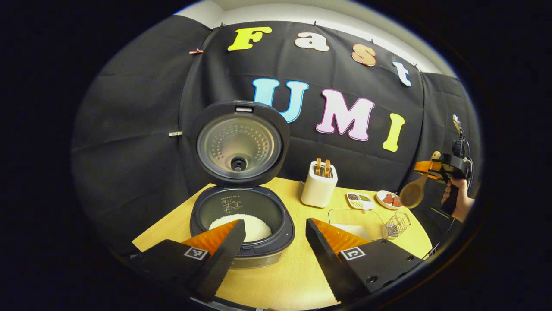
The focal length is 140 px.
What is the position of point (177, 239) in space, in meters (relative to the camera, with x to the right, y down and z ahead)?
(-0.304, 0.281, 0.265)

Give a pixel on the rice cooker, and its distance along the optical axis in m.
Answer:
(271,208), 0.338 m

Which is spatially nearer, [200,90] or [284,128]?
[284,128]

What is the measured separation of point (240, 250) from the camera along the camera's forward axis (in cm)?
18.2

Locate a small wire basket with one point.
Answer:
[397, 224]

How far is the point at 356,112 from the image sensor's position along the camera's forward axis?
2.198 feet

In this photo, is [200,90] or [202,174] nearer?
[202,174]

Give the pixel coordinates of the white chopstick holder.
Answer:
[319, 185]

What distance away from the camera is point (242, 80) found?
0.714 metres

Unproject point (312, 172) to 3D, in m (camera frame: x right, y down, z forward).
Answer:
(0.141, 0.066, 0.536)

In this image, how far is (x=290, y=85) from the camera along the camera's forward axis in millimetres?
691

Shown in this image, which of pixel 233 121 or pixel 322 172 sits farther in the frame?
pixel 322 172

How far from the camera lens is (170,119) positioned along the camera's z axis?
67.5 cm

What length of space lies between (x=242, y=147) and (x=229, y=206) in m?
0.207

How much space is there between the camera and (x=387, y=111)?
24.04 inches

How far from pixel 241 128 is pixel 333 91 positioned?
0.660 m

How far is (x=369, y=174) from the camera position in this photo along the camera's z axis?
76.0 cm

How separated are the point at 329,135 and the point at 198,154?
0.680m

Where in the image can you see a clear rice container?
[355,222]

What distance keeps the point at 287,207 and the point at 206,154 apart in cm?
40.3

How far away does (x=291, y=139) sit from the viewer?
0.779 m
